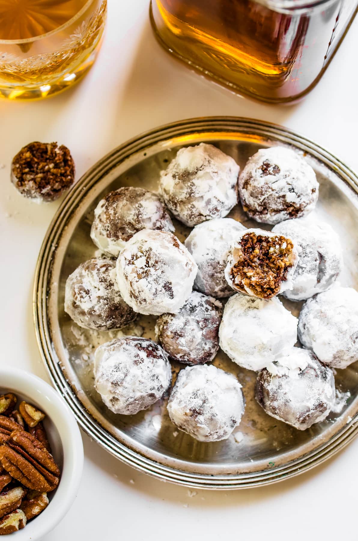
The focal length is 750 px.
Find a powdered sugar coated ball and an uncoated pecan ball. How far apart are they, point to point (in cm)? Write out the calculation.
Powdered sugar coated ball: pixel (156, 273), depth ≈ 30.0 cm
Uncoated pecan ball: pixel (43, 171), depth ≈ 33.7 cm
Offset across the image ≈ 6.9 cm
Depth offset = 33.7 - 30.0 = 3.7 cm
Straight-line distance = √(offset across the image² + depth offset²) = √(6.9² + 3.7²) = 7.8 cm
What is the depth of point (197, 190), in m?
0.32
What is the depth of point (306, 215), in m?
0.33
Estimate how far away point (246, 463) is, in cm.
33.7
